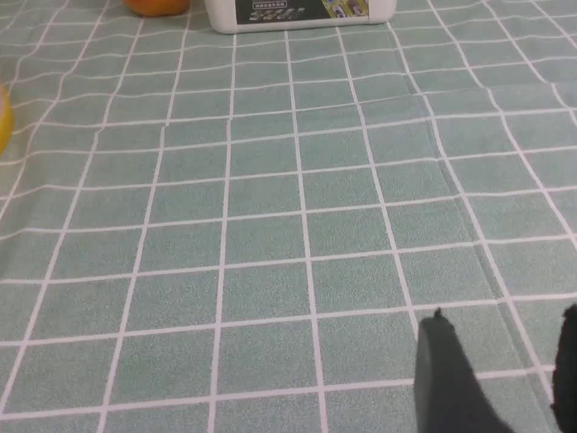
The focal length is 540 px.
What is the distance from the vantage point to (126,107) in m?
0.442

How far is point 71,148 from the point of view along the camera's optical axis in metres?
0.403

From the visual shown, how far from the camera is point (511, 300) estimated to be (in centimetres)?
25.5

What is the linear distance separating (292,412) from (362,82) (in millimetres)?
280

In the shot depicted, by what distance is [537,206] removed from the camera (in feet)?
0.988

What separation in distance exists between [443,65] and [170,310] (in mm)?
296

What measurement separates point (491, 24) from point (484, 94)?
128 millimetres

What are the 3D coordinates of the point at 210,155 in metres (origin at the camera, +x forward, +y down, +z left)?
(0.378, -0.042, 0.054)

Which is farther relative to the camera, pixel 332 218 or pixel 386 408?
pixel 332 218

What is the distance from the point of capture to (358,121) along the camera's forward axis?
0.386 m

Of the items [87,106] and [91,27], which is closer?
[87,106]

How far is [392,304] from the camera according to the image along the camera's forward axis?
10.33 inches

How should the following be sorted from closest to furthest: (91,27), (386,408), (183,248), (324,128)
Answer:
(386,408) → (183,248) → (324,128) → (91,27)

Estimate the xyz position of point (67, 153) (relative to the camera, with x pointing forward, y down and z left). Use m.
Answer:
(0.398, -0.046, 0.160)

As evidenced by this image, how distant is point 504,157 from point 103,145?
277 millimetres

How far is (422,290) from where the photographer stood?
0.873 feet

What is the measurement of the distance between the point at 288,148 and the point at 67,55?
0.291m

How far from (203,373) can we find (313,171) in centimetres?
15.4

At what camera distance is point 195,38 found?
0.535m

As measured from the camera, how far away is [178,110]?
0.432m

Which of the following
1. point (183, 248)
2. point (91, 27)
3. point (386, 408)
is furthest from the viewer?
point (91, 27)

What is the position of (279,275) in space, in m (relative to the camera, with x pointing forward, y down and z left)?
(0.285, 0.031, 0.005)

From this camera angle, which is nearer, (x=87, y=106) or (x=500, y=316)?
(x=500, y=316)
